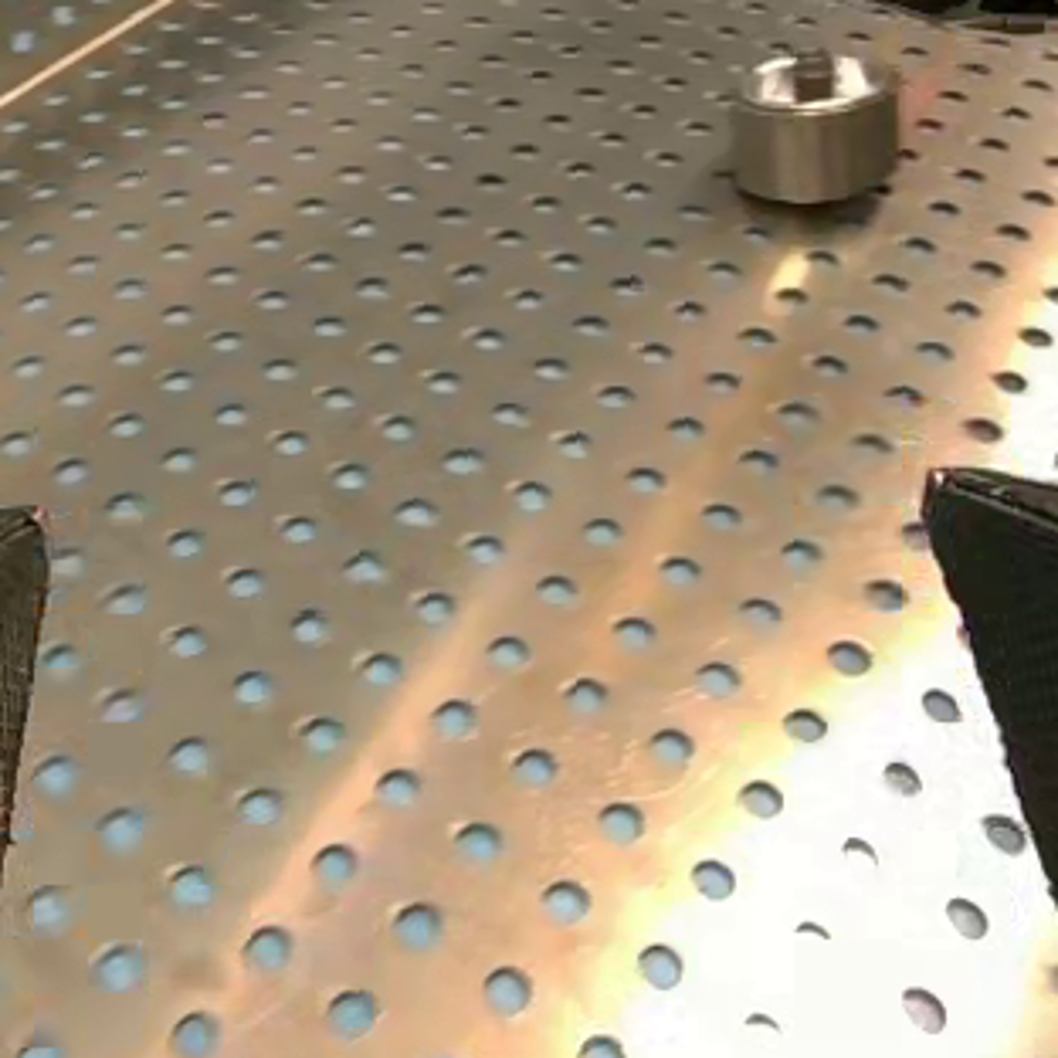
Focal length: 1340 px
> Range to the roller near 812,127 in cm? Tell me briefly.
Along the camera's viewing axis, the roller near 812,127 is 27.6 centimeters out.
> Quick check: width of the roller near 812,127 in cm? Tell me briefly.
The real width of the roller near 812,127 is roughly 3.4 centimeters.
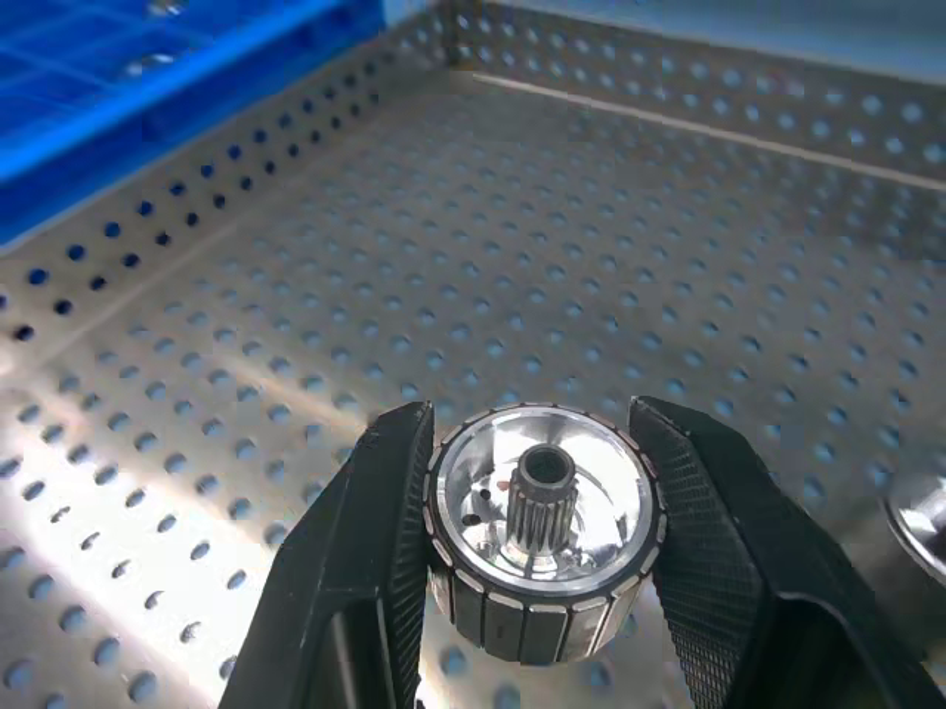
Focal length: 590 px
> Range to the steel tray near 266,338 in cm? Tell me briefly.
Along the camera's viewing axis, the steel tray near 266,338 is 23.0 centimeters out.
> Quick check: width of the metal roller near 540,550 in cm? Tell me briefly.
The real width of the metal roller near 540,550 is roughly 3.1 centimeters.
